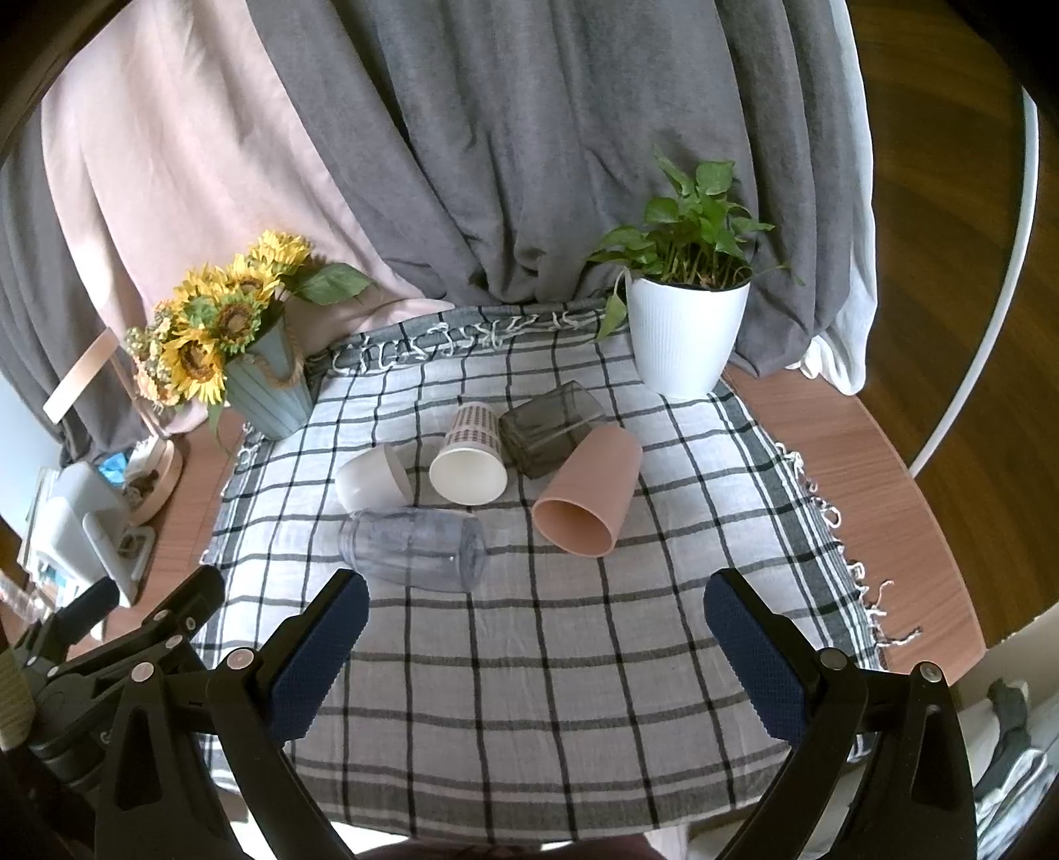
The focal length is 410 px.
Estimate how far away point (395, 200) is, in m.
0.412
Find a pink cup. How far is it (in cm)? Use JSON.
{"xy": [560, 515], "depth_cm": 36.4}
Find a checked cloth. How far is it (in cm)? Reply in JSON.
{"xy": [568, 700], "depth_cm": 27.2}
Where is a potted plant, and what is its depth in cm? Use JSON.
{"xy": [689, 264], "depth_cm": 39.0}
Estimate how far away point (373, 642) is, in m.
0.317
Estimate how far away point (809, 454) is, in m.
0.396
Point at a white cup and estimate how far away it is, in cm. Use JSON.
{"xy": [468, 473], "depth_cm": 37.8}
